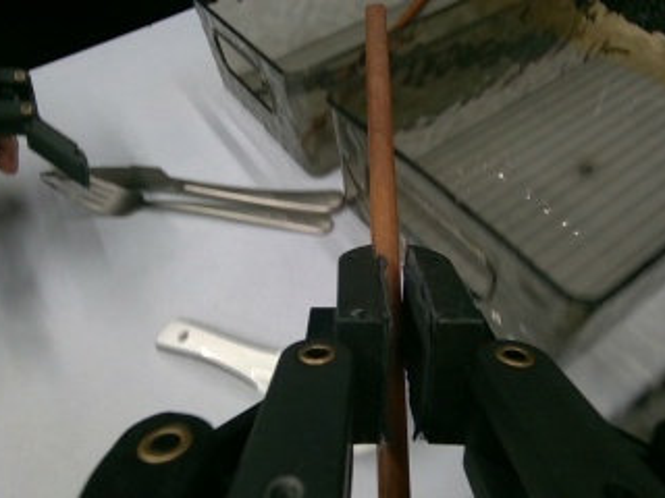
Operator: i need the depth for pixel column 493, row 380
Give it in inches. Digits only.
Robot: 2.4
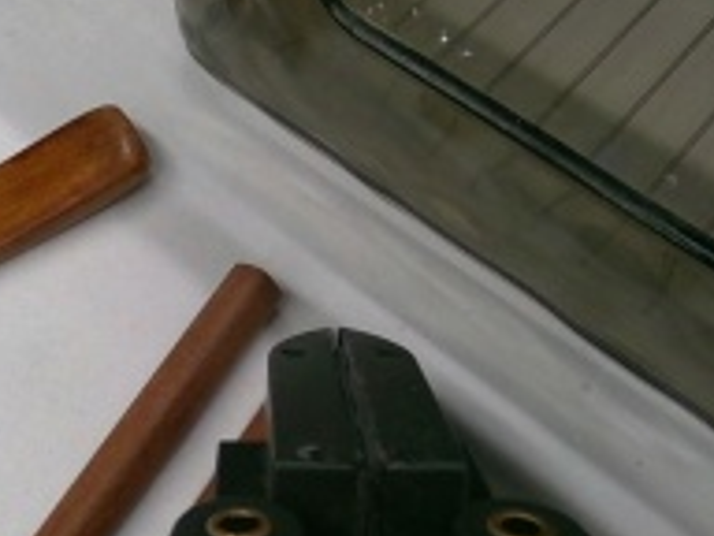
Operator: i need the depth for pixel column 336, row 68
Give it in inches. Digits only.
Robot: 4.6
